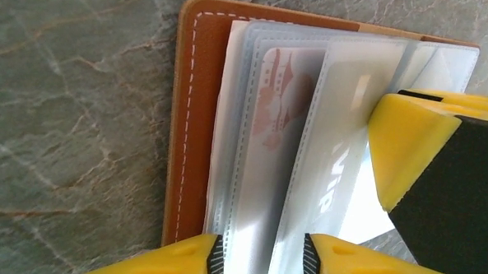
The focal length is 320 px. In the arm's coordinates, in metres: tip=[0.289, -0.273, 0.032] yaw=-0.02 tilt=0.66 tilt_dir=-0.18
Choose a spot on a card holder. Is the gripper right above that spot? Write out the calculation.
Card holder: at (193, 95)
Spot straight below the gripper: (245, 228)
Error right in the picture ≈ -0.008 m
Error up in the picture ≈ 0.046 m
Picture right, in the arm's axes = (cos(yaw), sin(yaw)) = (cos(-0.02), sin(-0.02)) = (1.000, -0.020)
Picture up, in the arm's axes = (-sin(yaw), cos(yaw)) = (0.020, 1.000)
Move = error right × picture right + error up × picture up = -0.008 × (1.000, -0.020) + 0.046 × (0.020, 1.000) = (-0.007, 0.046) m
New position = tip + move = (0.289, -0.273) + (-0.007, 0.046) = (0.282, -0.227) m
Distance to move = √((-0.007)² + 0.046²) = 0.047 m
Lined up (within 0.02 m)? 0.047 ≥ 0.02, so no
